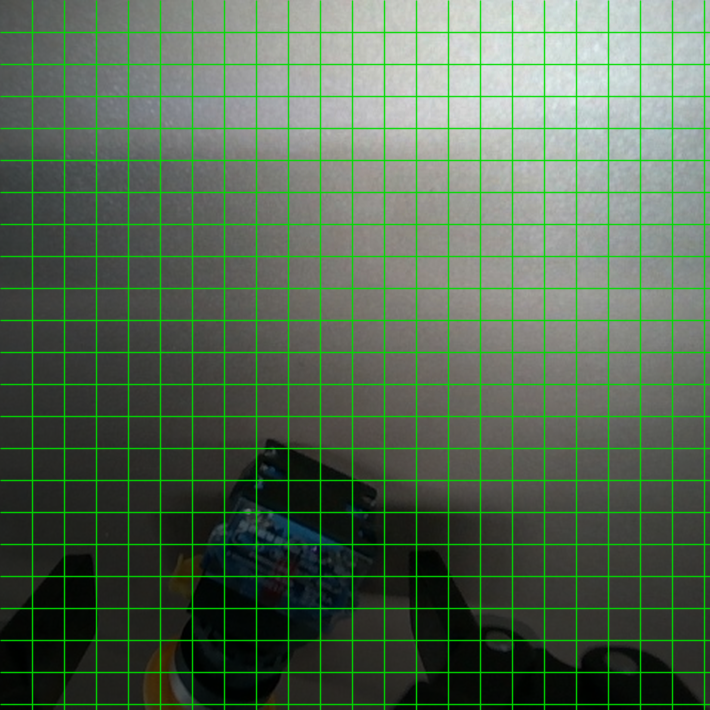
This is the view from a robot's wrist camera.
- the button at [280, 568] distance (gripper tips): 0.039 m
